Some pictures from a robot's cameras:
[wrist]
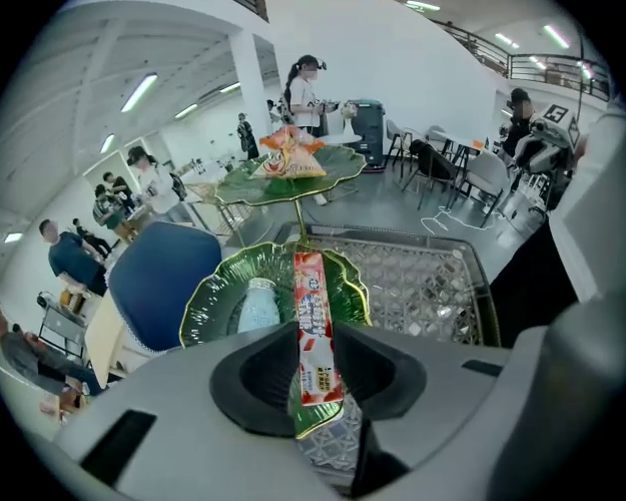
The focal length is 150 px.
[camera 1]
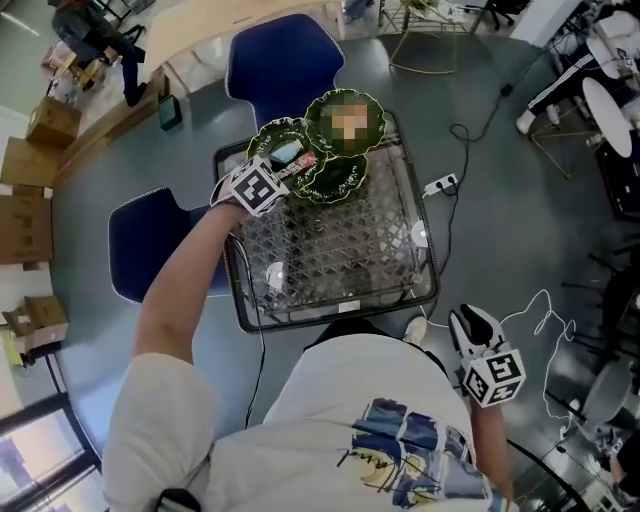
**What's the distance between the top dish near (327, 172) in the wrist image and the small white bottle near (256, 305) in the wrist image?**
About 15.1 cm.

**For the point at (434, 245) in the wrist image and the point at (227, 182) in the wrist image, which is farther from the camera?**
The point at (434, 245) in the wrist image.

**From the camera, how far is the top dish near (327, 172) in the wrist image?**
About 14.5 cm.

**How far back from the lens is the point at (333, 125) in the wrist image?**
About 216.4 cm.

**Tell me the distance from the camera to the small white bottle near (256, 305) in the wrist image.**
About 13.9 cm.

